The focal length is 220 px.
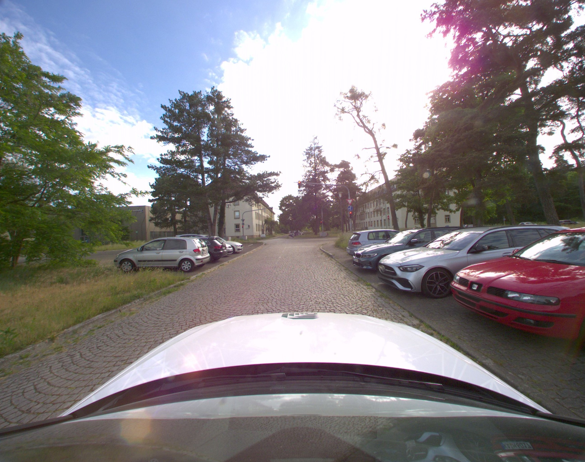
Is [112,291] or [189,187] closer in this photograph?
[112,291]

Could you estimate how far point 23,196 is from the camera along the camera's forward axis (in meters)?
7.93

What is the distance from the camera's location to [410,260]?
5.02 metres

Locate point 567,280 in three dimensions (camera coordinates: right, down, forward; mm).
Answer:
(3303, 613, 2671)

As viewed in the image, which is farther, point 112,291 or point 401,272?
point 112,291

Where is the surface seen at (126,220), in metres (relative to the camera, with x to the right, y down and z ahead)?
(-6.96, -0.39, 8.95)

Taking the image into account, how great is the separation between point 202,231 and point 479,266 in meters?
55.3

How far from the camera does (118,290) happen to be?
597 centimetres

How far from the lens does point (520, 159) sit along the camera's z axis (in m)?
9.54

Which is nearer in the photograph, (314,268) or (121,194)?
(314,268)

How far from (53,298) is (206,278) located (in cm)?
382

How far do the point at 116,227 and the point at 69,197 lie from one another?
2494 mm

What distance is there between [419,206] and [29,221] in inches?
1420

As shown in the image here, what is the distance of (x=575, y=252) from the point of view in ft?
13.1

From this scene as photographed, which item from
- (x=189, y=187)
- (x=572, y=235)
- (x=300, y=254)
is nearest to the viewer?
(x=572, y=235)

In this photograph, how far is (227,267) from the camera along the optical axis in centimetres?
1046

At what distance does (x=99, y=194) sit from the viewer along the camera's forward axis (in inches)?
417

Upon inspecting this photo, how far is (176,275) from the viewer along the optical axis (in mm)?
7925

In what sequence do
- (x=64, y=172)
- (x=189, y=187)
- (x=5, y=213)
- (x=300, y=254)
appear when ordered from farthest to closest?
(x=189, y=187)
(x=300, y=254)
(x=64, y=172)
(x=5, y=213)

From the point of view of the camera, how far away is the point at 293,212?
6463 cm

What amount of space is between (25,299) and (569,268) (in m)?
11.0

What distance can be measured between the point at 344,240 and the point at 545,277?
15.7m

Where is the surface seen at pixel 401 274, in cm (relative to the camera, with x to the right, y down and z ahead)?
(240, 101, 500)
